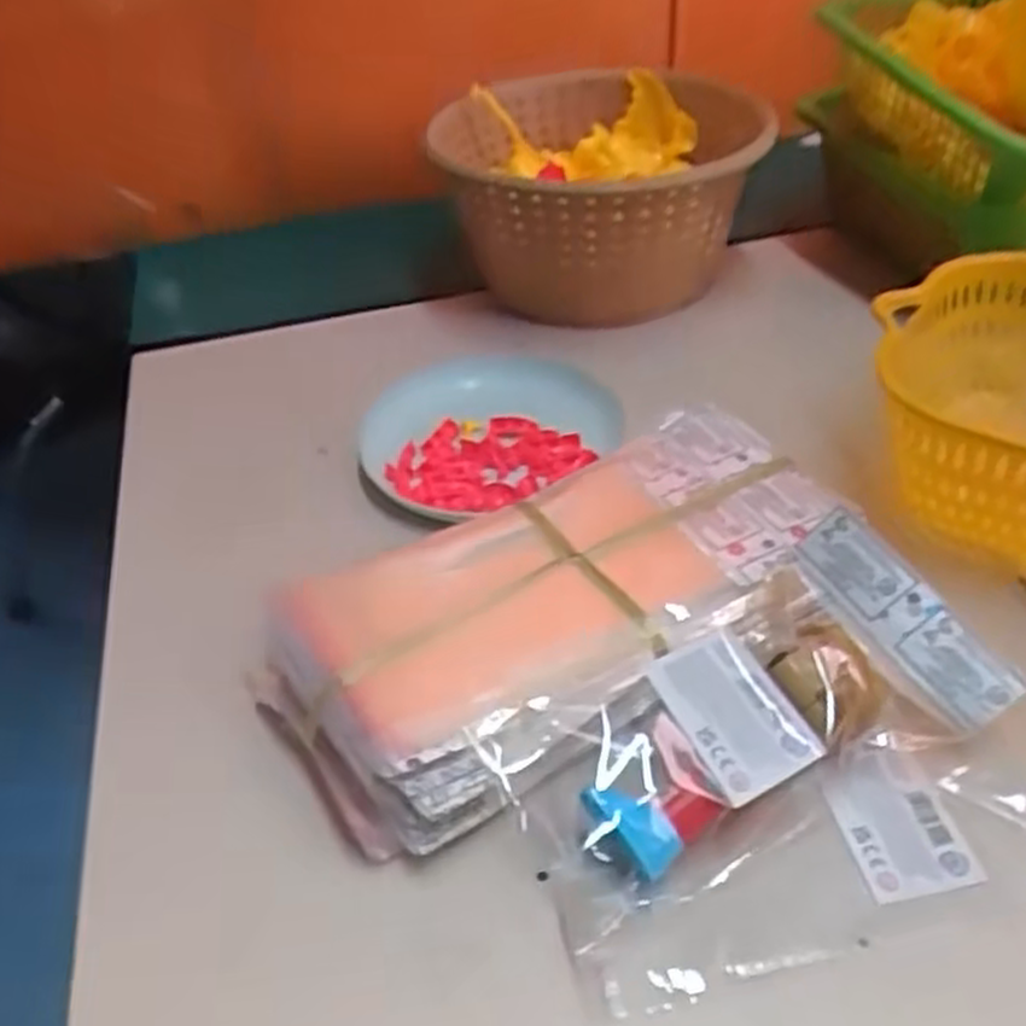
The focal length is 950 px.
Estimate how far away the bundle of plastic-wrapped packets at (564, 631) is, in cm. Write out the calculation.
Opposite edges: (304, 761), (771, 444)
Actual size ≈ 25.5 cm
Size in pixels = √((771 - 304)² + (761 - 444)²) = 564 px
Depth = focal length · actual size / size in pixels = 950 · 25.5 / 564 = 43.0 cm
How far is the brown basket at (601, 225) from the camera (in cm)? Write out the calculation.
Opposite edges: (426, 135), (778, 135)
Actual size ≈ 25.1 cm
Size in pixels = 778 - 426 = 352 px
Depth = focal length · actual size / size in pixels = 950 · 25.1 / 352 = 67.7 cm
